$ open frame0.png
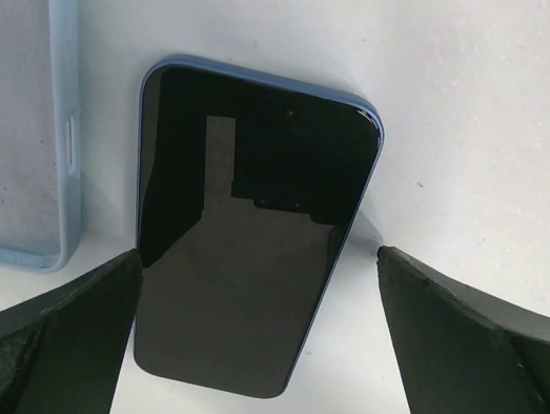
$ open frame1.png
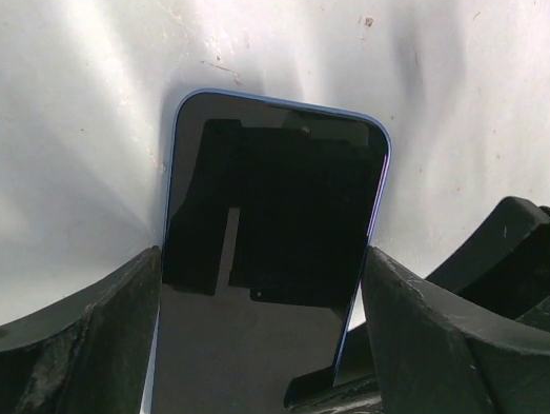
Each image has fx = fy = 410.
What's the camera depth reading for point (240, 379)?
It's roughly 0.170 m from the lens.
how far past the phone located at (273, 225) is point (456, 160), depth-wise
The gap is 0.088 m.
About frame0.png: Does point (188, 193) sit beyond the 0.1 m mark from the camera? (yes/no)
yes
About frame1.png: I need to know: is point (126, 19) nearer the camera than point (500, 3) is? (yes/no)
yes
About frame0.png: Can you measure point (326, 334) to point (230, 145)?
Looks like 0.100 m.
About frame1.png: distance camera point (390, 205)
About 0.219 m from the camera.
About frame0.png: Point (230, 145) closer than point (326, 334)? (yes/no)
yes
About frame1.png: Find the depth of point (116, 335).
That's 0.100 m.
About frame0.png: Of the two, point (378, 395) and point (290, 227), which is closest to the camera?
The closer one is point (290, 227).
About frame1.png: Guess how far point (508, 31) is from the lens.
Estimated at 0.226 m.
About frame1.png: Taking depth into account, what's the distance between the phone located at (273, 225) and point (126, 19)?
About 0.082 m.
